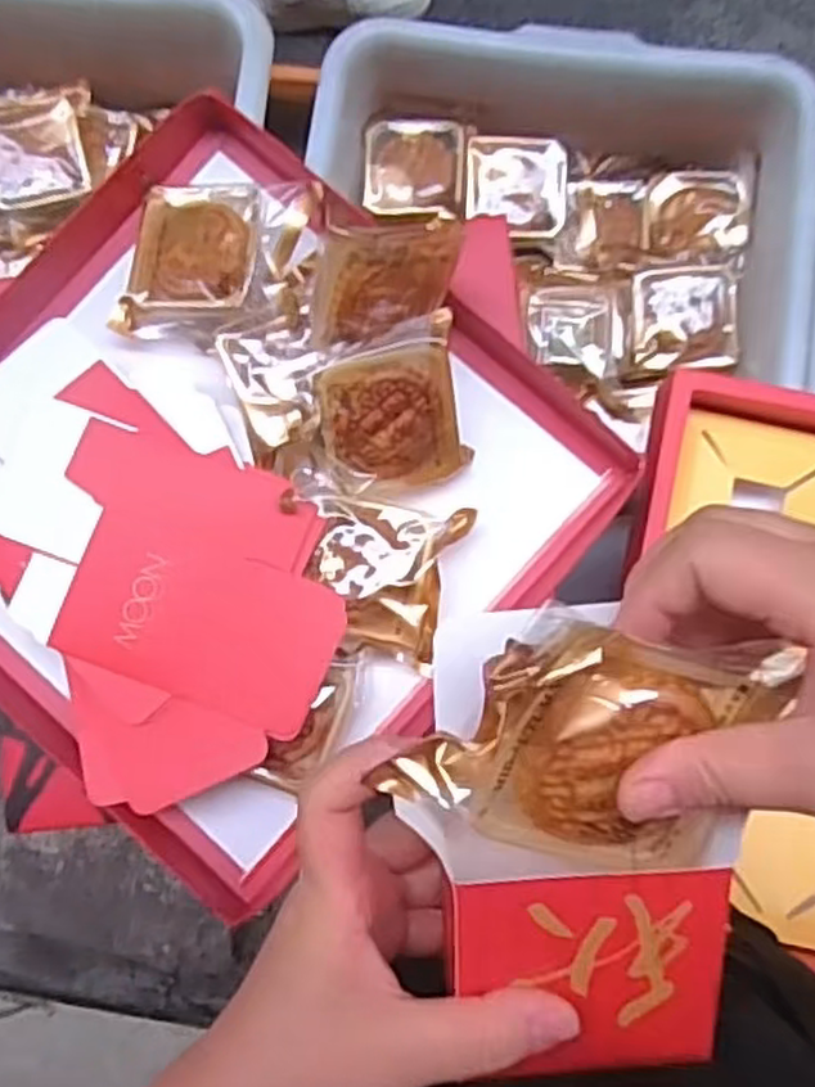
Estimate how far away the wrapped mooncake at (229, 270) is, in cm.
54.1
